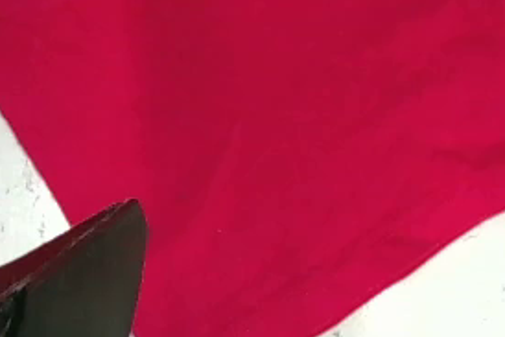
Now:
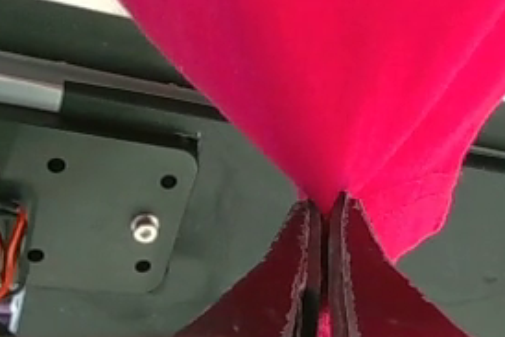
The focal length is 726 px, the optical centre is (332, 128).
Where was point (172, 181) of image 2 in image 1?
out of view
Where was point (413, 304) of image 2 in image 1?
on the gripper
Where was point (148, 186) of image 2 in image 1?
out of view
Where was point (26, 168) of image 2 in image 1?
out of view
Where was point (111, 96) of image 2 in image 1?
out of view
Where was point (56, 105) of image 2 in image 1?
out of view
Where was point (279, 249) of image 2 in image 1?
on the gripper
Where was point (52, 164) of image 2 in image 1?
out of view
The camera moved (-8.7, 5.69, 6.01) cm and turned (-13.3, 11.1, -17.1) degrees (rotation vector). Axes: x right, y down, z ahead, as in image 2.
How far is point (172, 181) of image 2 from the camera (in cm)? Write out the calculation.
Same point in image 1: out of view, so can't triangulate
Estimated depth ≈ 27.0 cm
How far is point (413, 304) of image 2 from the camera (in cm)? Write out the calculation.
Same point in image 1: it moves with the camera, so can't triangulate
Estimated depth ≈ 9.1 cm
